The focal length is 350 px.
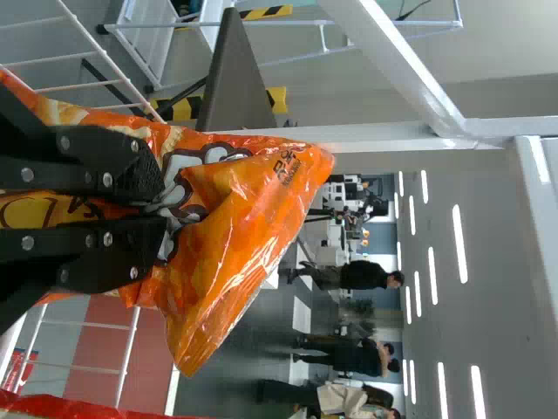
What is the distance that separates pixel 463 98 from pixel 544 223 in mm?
1710

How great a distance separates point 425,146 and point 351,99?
64.47 inches

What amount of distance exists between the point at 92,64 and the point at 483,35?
1854mm

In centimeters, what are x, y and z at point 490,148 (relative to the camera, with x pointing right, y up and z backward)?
(13.7, 3.9, -22.5)

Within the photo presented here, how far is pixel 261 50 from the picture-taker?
73.29 inches

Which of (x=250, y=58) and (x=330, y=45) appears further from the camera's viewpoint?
(x=330, y=45)

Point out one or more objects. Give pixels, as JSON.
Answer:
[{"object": "orange bag", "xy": [236, 235]}]

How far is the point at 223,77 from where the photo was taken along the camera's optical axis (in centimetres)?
108.7

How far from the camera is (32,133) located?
0.328 feet

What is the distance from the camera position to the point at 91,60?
4.968ft

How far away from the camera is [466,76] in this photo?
5.318 feet

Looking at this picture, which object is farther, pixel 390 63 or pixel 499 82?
pixel 499 82

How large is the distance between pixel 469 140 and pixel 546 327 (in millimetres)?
117

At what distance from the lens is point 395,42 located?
16.5 cm

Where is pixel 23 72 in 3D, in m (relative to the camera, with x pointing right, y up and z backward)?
(-0.931, 0.486, -1.220)

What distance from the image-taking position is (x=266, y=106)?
155.2 cm

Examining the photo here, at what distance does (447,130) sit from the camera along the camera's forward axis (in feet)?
0.70

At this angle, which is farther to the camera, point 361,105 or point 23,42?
point 361,105
